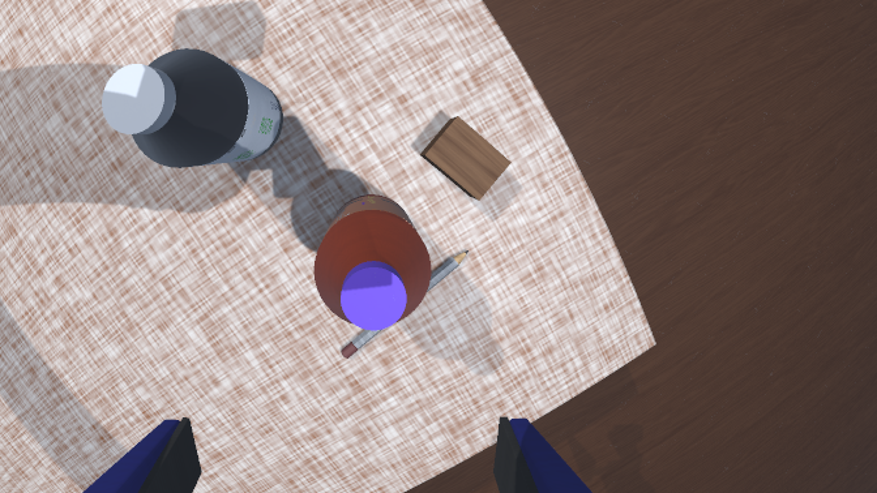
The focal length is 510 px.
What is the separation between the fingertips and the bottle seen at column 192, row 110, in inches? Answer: 6.8 inches.
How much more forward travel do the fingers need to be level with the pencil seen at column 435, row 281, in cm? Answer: 28.3 centimetres.
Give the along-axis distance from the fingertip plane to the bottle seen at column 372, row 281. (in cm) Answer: 11.7 centimetres.
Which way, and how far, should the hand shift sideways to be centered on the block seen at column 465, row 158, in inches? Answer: Right by 2.7 inches.
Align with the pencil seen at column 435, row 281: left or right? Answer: Right.
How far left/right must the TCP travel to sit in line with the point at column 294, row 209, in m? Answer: Left by 0.058 metres.
